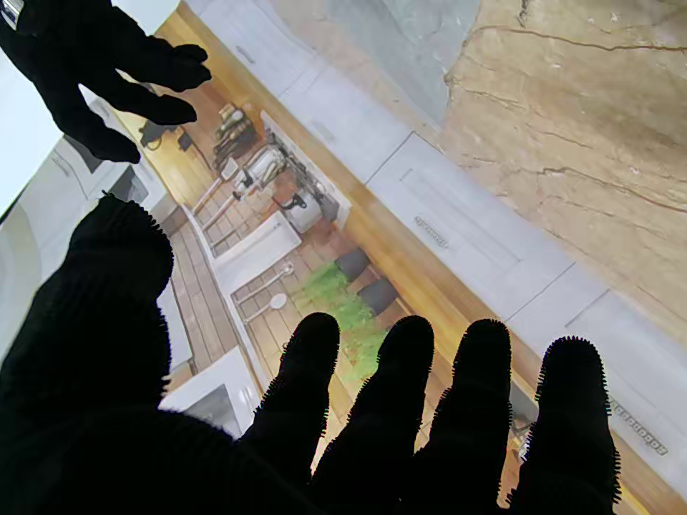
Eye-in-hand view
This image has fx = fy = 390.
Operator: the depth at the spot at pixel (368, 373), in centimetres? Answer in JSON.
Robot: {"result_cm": 53.1}
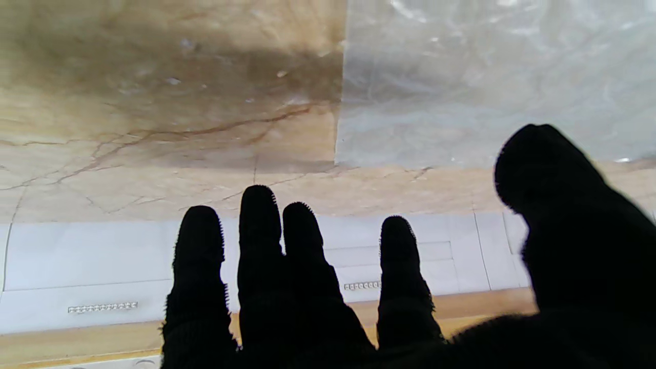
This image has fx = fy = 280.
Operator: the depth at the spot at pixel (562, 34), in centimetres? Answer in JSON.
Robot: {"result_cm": 9.4}
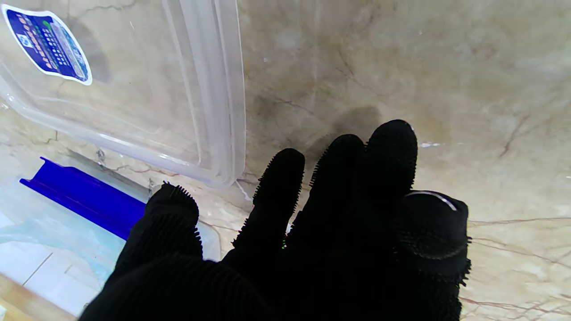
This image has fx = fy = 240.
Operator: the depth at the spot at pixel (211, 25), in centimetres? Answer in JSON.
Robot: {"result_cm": 9.8}
